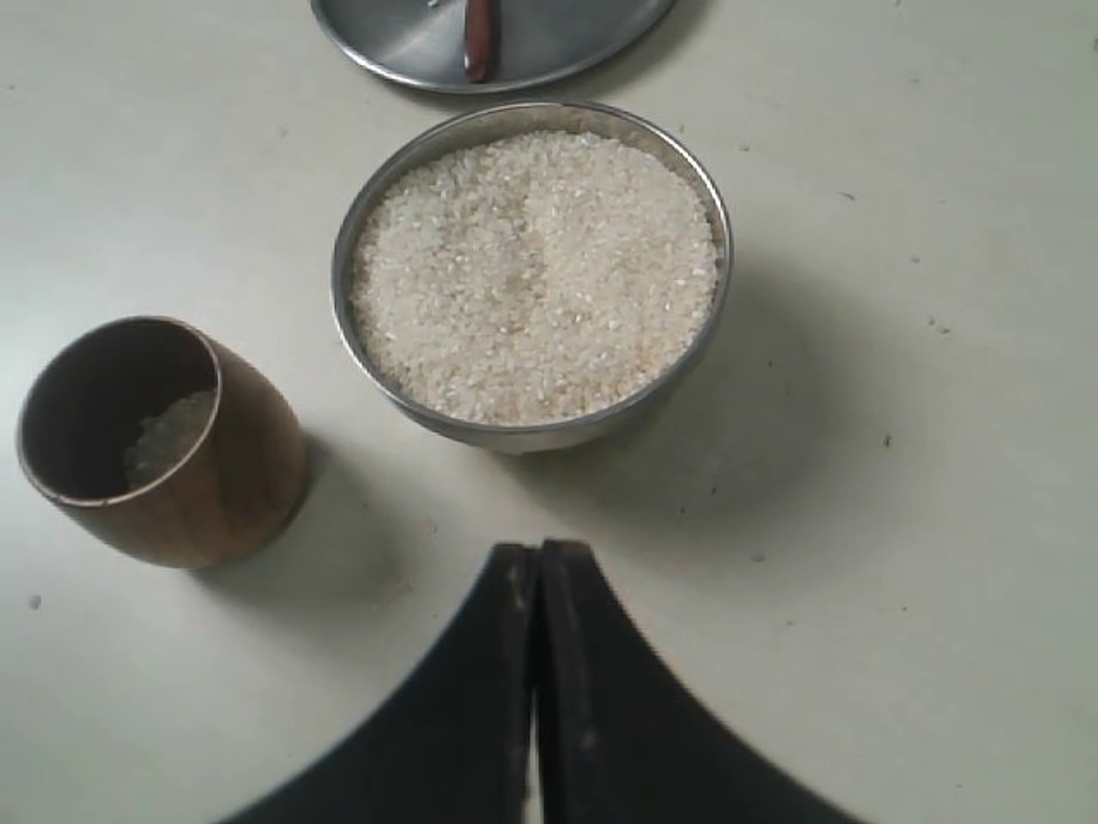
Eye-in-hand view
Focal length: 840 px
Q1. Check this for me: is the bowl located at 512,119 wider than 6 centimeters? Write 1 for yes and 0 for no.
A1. 1

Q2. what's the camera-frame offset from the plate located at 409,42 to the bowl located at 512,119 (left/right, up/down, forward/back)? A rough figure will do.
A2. right: 6 centimeters, down: 7 centimeters, back: 10 centimeters

